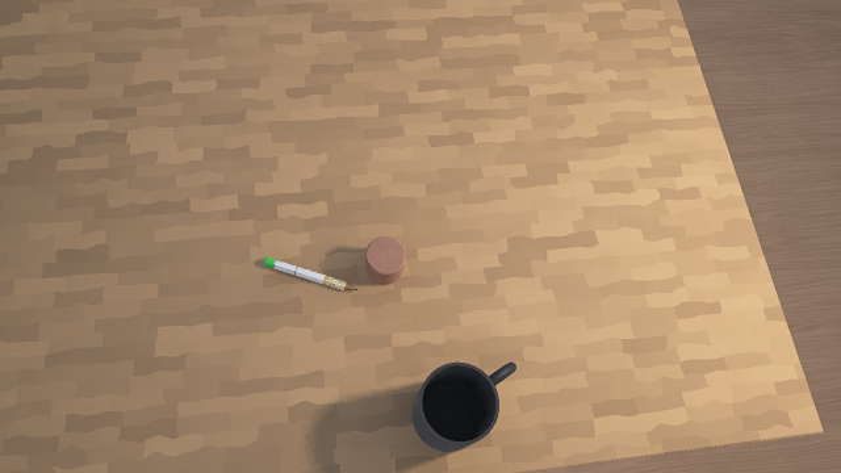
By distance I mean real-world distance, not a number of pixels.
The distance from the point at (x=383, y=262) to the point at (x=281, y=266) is 4.3 inches.
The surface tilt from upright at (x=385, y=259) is 90 deg.
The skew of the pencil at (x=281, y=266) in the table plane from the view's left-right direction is 17 deg.
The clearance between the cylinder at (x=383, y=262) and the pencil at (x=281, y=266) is 0.7 inches.
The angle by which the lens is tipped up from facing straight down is 23 deg.
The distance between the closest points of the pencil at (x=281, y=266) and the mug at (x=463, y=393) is 4.7 inches.
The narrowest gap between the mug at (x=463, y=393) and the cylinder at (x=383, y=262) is 4.3 inches.
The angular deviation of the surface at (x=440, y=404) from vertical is 90 deg.
